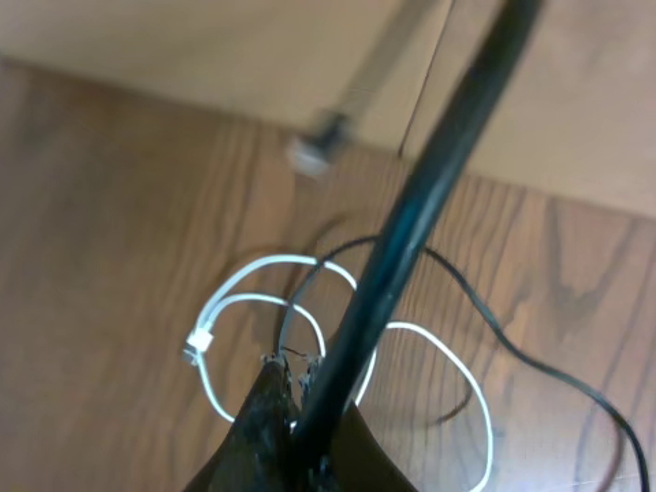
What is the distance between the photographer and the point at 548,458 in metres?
0.316

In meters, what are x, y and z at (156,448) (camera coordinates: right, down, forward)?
(-0.126, 0.150, 0.316)

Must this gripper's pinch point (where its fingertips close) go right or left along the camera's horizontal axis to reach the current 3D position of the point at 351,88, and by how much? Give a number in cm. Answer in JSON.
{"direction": "right", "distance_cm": 2.4}

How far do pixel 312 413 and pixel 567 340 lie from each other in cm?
32.3

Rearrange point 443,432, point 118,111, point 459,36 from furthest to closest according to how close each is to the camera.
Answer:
point 118,111
point 443,432
point 459,36

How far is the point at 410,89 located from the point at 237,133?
16.8cm

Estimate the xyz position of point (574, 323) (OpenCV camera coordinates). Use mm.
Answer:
(181, 57, 341)

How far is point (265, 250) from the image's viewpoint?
1.171ft

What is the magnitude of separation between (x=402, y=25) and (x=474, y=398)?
0.251 metres

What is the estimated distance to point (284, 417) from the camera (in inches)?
2.76

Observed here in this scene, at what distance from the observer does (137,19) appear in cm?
28.3

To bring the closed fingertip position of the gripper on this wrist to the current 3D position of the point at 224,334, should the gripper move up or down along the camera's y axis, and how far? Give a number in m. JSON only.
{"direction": "down", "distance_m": 0.034}

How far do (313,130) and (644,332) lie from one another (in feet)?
0.960

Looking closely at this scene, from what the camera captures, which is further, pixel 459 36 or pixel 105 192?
pixel 105 192

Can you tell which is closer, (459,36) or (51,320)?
(459,36)

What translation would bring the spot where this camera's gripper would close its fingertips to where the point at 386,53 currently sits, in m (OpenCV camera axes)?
(0.041, -0.144, 0.160)

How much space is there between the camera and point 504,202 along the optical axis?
1.203 ft

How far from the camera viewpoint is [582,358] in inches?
13.14

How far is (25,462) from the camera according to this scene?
0.312m

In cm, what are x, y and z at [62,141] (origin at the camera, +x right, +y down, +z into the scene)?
(-24.4, -9.6, 38.6)

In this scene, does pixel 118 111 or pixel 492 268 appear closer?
pixel 492 268

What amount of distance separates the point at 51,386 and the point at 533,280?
1.248ft

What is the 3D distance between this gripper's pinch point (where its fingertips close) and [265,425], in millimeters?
28

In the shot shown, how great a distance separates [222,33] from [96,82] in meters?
0.197

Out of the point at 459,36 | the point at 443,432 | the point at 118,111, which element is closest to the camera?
the point at 459,36

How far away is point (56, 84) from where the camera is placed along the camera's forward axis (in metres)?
0.401

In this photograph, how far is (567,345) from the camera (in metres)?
0.336
